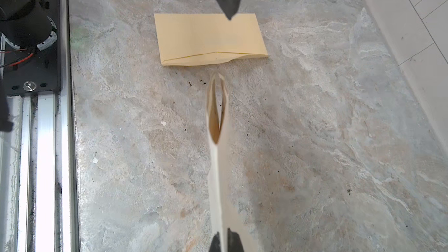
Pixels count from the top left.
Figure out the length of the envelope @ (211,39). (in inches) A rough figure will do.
9 inches
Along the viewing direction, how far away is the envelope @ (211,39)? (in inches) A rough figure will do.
18 inches
